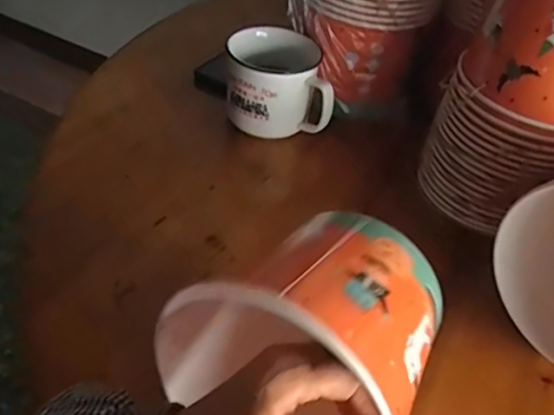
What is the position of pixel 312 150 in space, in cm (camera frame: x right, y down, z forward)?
(4.2, -6.8, 65.3)

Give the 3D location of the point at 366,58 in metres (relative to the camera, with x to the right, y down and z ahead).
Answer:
(0.103, -0.171, 0.630)

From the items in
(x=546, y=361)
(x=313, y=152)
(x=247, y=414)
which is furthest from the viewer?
(x=313, y=152)

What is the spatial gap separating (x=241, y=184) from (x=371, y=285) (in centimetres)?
29.0

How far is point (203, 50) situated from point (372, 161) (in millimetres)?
321

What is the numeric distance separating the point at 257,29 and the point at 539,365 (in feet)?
1.484

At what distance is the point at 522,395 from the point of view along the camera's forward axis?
17.26 inches

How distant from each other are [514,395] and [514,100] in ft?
0.820

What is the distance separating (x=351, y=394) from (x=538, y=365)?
0.266 metres

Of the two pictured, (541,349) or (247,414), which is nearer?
(247,414)

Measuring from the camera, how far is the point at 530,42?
452 mm

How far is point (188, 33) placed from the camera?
2.631ft

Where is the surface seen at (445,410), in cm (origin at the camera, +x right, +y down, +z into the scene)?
(12.7, 15.4, 41.6)

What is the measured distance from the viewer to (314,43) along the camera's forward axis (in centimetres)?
65.9

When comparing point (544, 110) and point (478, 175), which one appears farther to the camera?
point (478, 175)

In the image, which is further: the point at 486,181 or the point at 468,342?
the point at 486,181

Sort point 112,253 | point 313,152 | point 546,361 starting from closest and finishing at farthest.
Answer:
point 546,361, point 112,253, point 313,152

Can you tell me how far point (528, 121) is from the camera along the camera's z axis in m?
0.487

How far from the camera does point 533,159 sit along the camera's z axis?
0.499 metres

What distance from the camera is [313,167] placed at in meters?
0.635

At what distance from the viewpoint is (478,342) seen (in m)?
0.470

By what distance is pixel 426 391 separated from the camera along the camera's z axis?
0.424 meters

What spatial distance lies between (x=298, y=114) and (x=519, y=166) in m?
0.248
